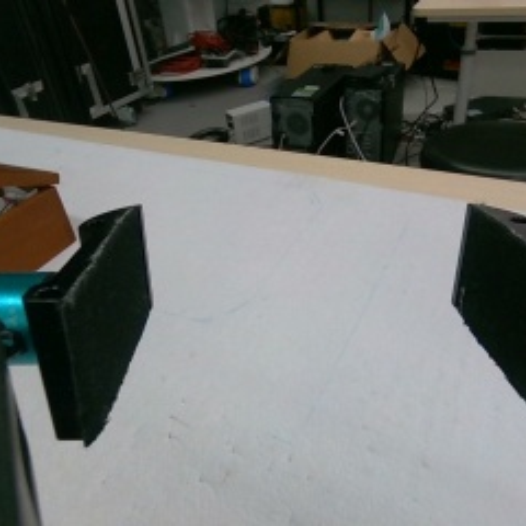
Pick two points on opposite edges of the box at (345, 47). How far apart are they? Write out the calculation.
Actual size ≈ 70.0 cm
Opposite edges: (290, 53), (417, 41)
Apparent size = √((417 − 290)² + (53 − 41)²) = 128 px
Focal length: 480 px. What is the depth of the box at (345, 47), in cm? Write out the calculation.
Depth = focal length × actual size ÷ apparent size = 480 × 70.0 ÷ 128 = 262.5 cm
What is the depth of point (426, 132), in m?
2.04
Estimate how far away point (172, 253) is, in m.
0.36
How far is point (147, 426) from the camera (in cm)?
24.3
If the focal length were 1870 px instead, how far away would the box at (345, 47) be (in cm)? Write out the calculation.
Depth = focal length × actual size ÷ apparent size = 1870 × 70.0 ÷ 128 = 1022.7 cm
